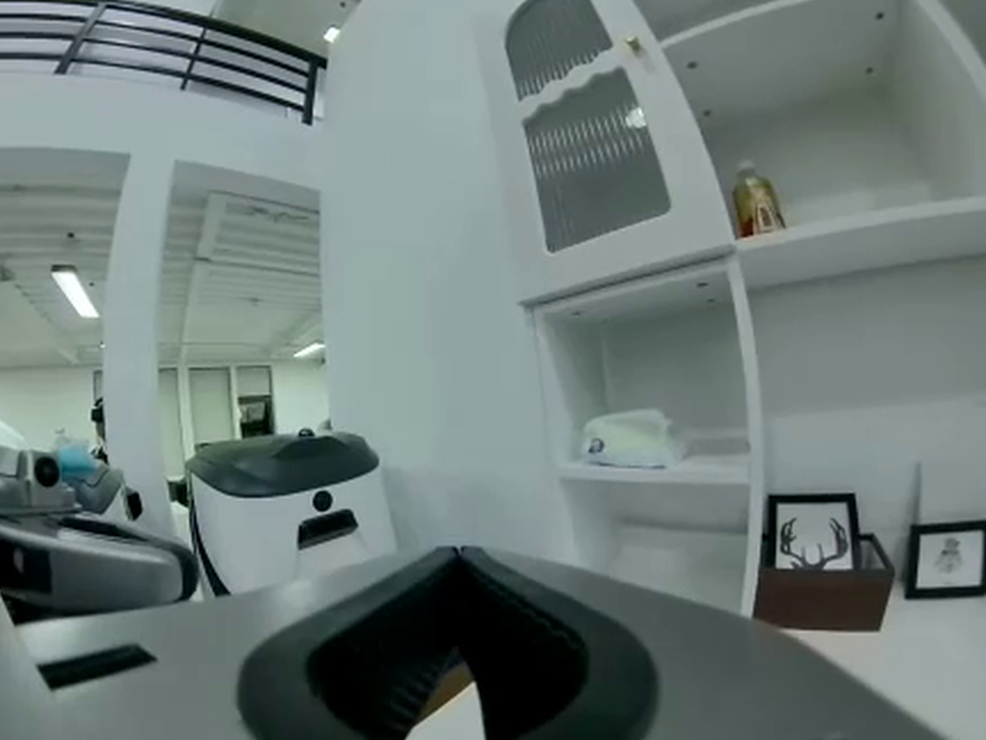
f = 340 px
**Question:** Is the tissue pack more than 20 centimeters in width? Don't guess: give 'can't see it' if it isn't shown.
**Answer:** Nope.

